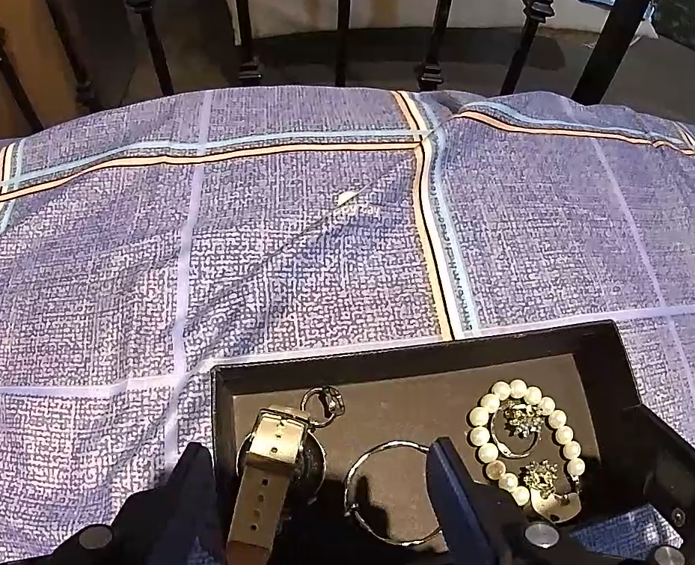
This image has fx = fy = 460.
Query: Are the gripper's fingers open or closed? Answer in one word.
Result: Open
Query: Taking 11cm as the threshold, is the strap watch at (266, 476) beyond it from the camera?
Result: Yep.
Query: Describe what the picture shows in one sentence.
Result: Two dark gripper fingers are over a black box holding a watch, a hoop bangle, a pearl-like bracelet and other small jewellery, on a purplish patterned cloth with dark metal railings behind it.
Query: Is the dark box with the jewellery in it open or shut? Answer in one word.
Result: Open
